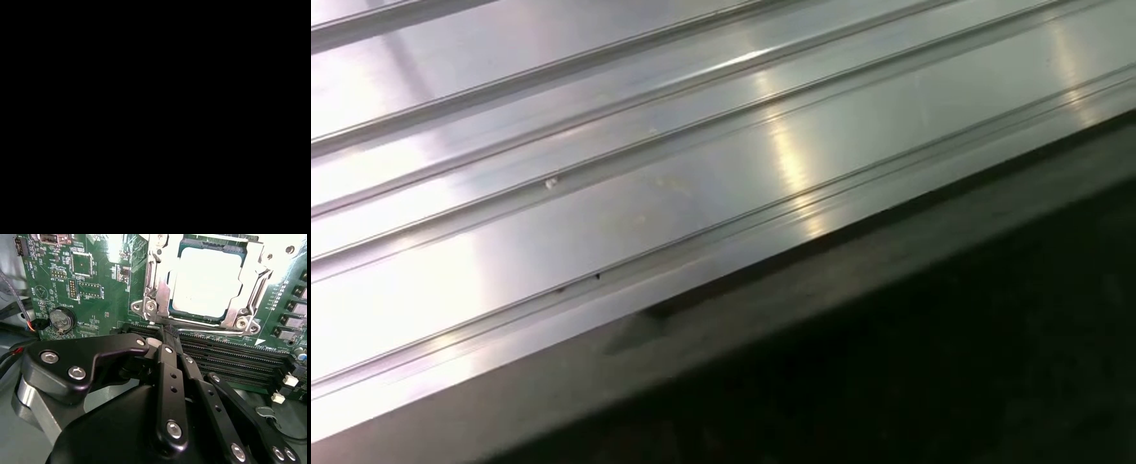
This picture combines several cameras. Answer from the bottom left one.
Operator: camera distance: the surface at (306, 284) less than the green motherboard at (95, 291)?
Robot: Yes
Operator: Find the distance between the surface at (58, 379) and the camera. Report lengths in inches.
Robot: About 2.6in
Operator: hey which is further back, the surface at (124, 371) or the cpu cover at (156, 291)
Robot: The cpu cover at (156, 291)
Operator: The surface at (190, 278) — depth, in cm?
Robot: About 12.9cm
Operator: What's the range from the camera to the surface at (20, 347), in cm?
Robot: About 17.8cm
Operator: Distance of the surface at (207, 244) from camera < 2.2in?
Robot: No
